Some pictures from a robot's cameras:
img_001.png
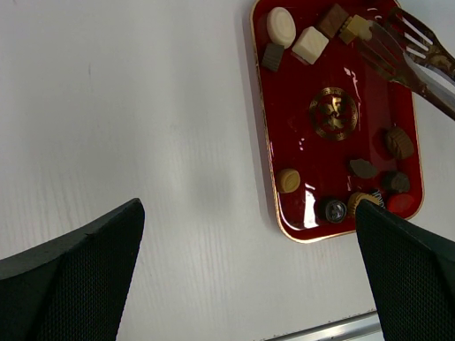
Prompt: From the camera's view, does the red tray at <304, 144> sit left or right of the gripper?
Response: Right.

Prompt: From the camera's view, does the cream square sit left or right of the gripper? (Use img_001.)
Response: Right.

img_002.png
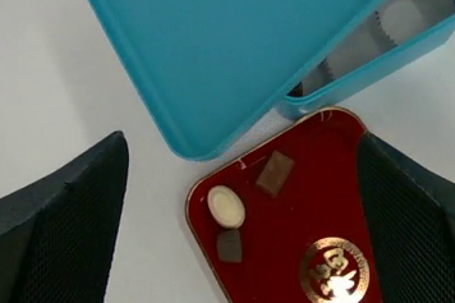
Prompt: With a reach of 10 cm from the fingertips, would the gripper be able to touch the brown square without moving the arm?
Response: Nope.

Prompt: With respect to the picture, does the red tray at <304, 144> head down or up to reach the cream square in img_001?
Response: Up.

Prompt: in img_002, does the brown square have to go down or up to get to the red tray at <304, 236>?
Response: Down.

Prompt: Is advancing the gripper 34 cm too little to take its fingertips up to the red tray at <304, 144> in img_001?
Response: Nope.

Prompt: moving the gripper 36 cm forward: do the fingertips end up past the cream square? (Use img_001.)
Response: Yep.

